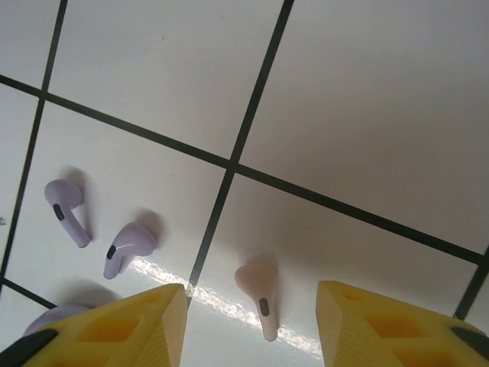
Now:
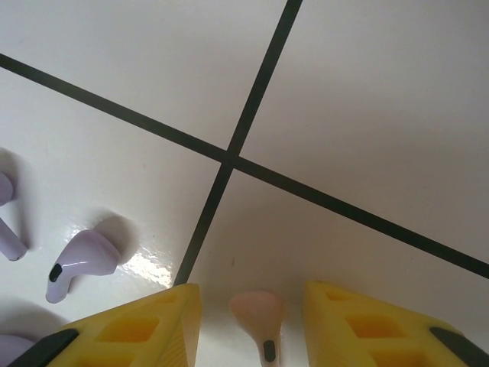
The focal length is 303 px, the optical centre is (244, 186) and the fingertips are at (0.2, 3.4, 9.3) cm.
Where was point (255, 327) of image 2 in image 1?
[253, 289]
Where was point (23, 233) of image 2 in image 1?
[88, 228]
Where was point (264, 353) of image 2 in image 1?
[260, 308]
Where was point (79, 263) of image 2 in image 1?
[128, 245]
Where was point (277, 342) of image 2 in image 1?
[270, 300]
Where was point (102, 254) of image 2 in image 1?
[143, 239]
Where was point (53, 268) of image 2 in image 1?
[109, 249]
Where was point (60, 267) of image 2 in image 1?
[114, 247]
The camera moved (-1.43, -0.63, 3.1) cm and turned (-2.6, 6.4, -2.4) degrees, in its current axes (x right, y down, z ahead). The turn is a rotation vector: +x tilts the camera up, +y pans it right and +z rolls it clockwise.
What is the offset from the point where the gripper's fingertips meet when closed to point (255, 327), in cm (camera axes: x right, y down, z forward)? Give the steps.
In image 1: (253, 289)
Lens distortion: small
With the camera's turn undone = (253, 289) rotated by (2.6, -6.4, 2.4) degrees = (215, 274)
Disparity in y = 274 - 327 = -53 px
Pixels from centre = 274 - 186 = 88 px
Depth = (focal length * move down - pixels from centre * move ahead) / disparity = (303 * (-0.63) - 88 * 3.1) / (-53) = (-190.89 - 272.8) / (-53) = -463.69 / (-53) = 8.7 cm
Right of the camera = (x - centre x) * depth / focal length = (255 - 244) * 8.7 / 303 = 0.3 cm
Down from the camera = (y - centre y) * depth / focal length = (327 - 186) * 8.7 / 303 = 4.0 cm
From the fingertips = (right, down, depth) - fingertips = (0.3, 4.0, 8.7) - (0.2, 3.4, 9.3) = (0.1, 0.6, -0.6) cm
Would the fingertips close on that exact spot? yes
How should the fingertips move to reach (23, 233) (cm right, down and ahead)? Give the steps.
In image 1: (88, 228)
Lens distortion: small
With the camera's turn undone = (88, 228) rotated by (2.6, -6.4, 2.4) degrees = (42, 209)
Disparity in y = 209 - 233 = -24 px
Pixels from centre = 209 - 186 = 23 px
Depth = (focal length * move down - pixels from centre * move ahead) / disparity = (303 * (-0.63) - 23 * 3.1) / (-24) = (-190.89 - 71.3) / (-24) = -262.19 / (-24) = 10.9 cm
Right of the camera ~ -8.1 cm
Down from the camera ~ 1.7 cm
From the fingertips = (right, down, depth) - fingertips = (-8.1, 1.7, 10.9) - (0.2, 3.4, 9.3) = (-8.3, -1.7, 1.6) cm
Would the fingertips close on that exact spot? no
